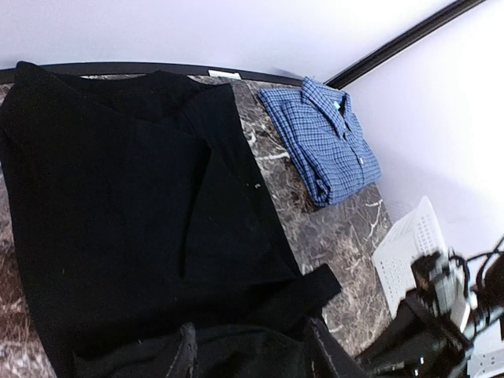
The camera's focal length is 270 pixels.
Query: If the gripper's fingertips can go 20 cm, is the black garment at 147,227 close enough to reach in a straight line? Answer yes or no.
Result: yes
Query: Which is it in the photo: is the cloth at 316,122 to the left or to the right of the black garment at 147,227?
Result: right
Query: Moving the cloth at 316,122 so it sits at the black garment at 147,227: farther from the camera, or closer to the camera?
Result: closer
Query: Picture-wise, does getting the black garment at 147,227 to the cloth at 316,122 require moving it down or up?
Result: up
